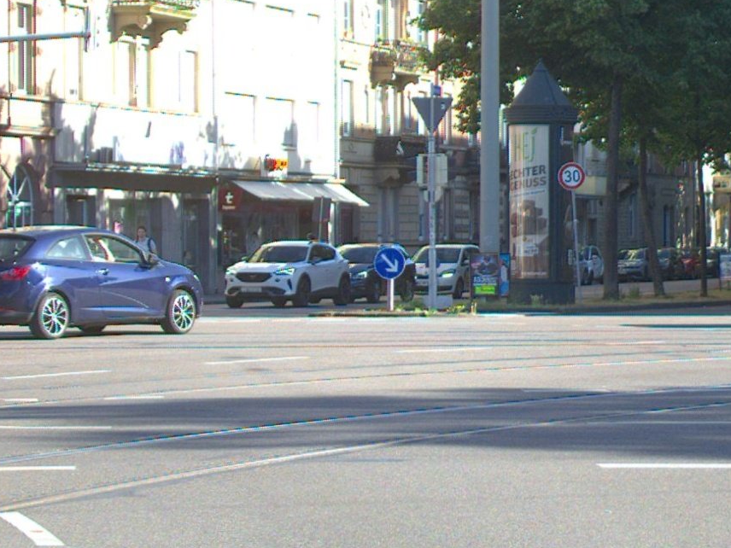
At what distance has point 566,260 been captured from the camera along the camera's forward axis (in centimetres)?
6493

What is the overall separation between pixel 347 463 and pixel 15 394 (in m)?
7.18

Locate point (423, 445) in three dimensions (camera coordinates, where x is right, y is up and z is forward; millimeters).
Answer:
(367, -1073, 18386)

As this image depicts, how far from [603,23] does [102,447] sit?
5009 cm

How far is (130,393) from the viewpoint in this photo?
78.0 ft

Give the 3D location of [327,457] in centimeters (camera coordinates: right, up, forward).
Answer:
(-22, -108, 1738)

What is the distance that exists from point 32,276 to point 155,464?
19.1m

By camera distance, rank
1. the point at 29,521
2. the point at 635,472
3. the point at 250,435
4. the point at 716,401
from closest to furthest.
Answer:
the point at 29,521
the point at 635,472
the point at 250,435
the point at 716,401

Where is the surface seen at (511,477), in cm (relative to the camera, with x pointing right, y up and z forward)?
(82, -113, 1634)

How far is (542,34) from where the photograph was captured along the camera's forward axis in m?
69.7

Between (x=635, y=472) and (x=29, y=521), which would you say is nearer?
(x=29, y=521)

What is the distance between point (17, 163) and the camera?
243 feet

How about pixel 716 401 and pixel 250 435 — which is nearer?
pixel 250 435

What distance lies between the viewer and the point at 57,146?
7543cm

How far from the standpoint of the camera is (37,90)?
244 feet

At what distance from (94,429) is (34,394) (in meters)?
4.00

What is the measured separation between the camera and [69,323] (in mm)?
36030

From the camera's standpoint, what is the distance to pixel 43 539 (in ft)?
43.1

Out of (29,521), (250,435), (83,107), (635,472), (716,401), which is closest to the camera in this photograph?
(29,521)

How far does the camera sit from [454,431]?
19510mm

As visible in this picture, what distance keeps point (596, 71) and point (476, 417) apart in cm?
5022

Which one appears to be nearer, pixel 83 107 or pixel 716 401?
pixel 716 401

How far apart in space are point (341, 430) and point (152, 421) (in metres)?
1.47
